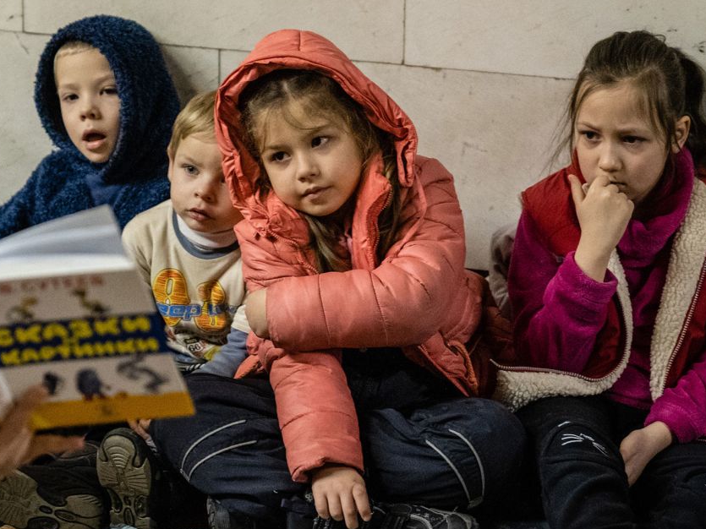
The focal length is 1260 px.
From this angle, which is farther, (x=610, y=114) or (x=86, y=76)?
(x=86, y=76)

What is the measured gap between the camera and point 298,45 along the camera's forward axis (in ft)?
8.86

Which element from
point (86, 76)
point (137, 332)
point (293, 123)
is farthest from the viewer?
point (86, 76)

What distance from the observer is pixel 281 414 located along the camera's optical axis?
2646mm

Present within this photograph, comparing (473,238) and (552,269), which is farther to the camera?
(473,238)

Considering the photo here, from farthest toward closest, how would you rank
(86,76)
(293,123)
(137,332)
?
(86,76), (293,123), (137,332)

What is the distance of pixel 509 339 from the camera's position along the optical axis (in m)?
2.96

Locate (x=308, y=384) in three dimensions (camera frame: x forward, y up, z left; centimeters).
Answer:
(264, -25, 9)

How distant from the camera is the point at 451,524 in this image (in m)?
2.57

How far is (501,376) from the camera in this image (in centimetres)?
283

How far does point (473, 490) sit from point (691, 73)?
120 cm

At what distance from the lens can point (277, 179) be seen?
8.71 feet

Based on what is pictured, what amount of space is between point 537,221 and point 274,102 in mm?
713

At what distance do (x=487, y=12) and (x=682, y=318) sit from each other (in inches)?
40.1

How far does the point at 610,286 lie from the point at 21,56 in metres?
1.98

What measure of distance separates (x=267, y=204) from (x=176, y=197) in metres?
0.37

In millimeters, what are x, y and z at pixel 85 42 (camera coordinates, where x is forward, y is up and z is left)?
(3416, 595, 718)

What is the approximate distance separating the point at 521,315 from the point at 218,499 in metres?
0.81

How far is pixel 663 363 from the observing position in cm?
280

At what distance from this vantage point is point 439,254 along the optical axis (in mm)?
2658

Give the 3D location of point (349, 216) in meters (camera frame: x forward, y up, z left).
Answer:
(2.76, 0.10, 0.01)

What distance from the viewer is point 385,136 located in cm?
275
